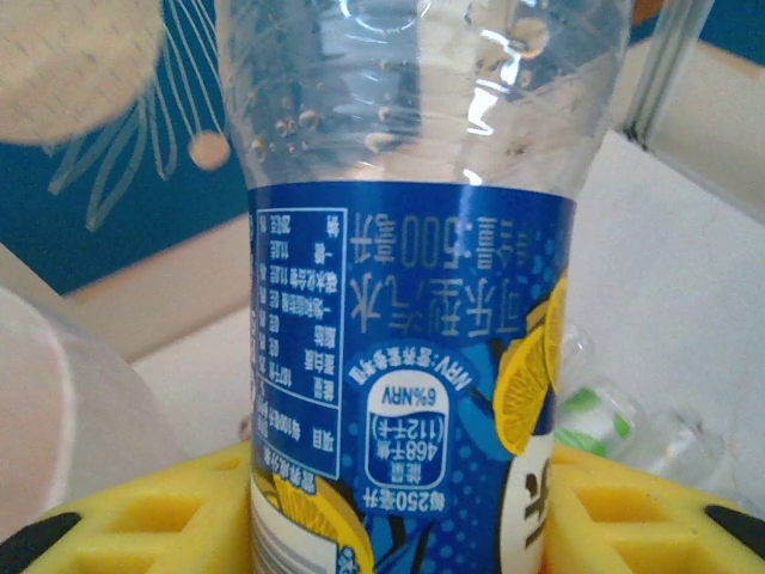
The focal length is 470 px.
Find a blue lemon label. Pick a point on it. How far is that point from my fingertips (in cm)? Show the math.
Where the fingertips would meet: at (391, 461), depth ≈ 9.4 cm
Blue lemon label: at (408, 299), depth ≈ 5.4 cm
Forward = object depth - fingertip depth = 5.4 - 9.4 = -4.0 cm
Right of the fingertips ≈ 0.1 cm
Down from the fingertips ≈ -3.3 cm
Total distance = √(forward² + right² + down²) = √((-4.0)² + 0.1² + (-3.3)²) = 5.2 cm
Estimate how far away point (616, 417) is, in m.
0.405
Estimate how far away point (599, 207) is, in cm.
63.1
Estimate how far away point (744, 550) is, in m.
0.054
